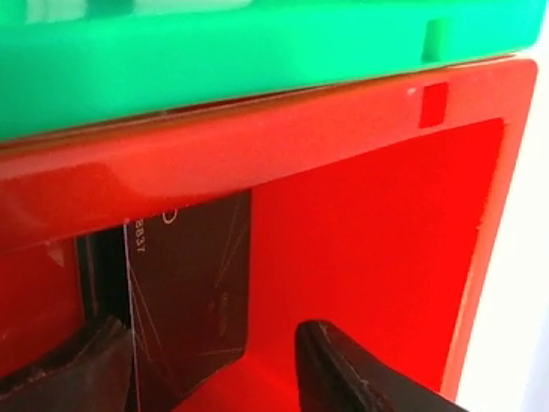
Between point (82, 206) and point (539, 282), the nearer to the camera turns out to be point (82, 206).
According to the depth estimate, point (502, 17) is 4.1 inches from the camera.
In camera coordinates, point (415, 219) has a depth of 5.2 inches.
